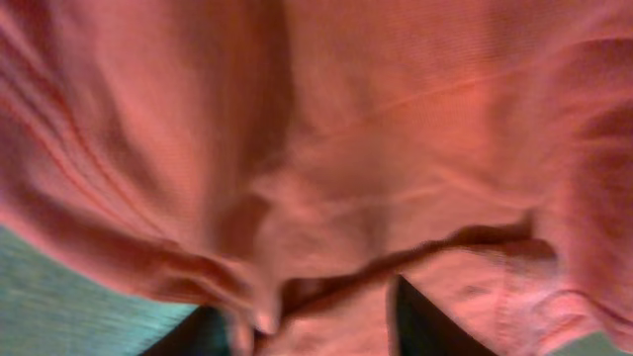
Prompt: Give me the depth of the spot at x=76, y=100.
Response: 8 cm.

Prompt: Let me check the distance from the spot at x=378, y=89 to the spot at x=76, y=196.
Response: 9 cm.

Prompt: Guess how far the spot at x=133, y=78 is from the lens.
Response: 8 cm.

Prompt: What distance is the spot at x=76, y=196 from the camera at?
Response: 9 cm.

